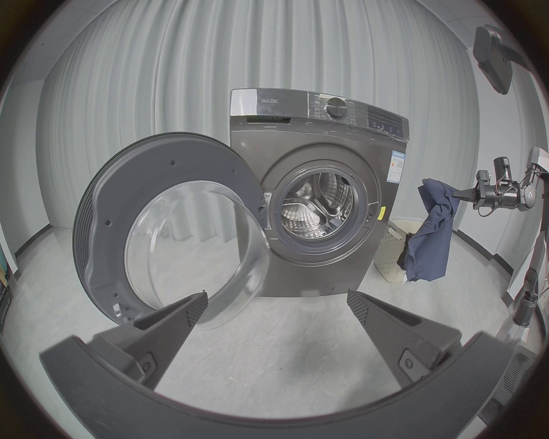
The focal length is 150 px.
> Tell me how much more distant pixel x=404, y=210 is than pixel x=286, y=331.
55.7 centimeters
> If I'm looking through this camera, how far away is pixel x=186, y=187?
22.3 centimeters
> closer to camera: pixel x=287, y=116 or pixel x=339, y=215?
pixel x=287, y=116
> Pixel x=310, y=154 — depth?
41.4 centimeters
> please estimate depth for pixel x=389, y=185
44.2 centimeters
